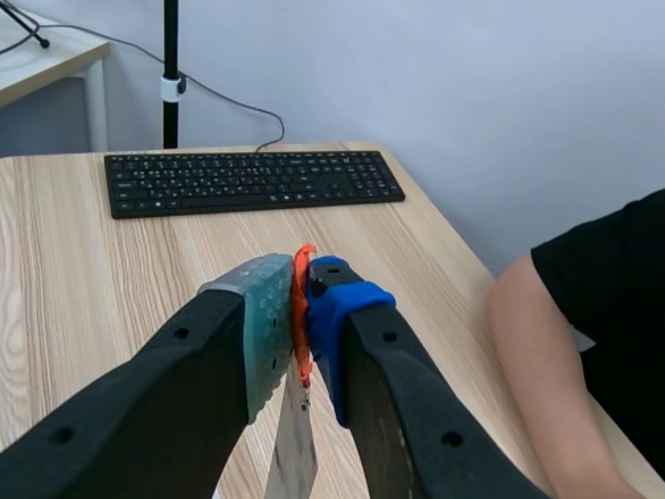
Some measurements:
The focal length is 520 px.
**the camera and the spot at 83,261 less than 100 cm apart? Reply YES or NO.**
YES

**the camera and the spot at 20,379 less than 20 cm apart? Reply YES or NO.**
NO

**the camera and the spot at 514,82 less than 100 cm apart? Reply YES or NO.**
YES

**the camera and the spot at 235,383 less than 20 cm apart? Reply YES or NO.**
YES

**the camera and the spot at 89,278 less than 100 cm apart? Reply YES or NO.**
YES

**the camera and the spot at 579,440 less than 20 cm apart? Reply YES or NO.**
NO

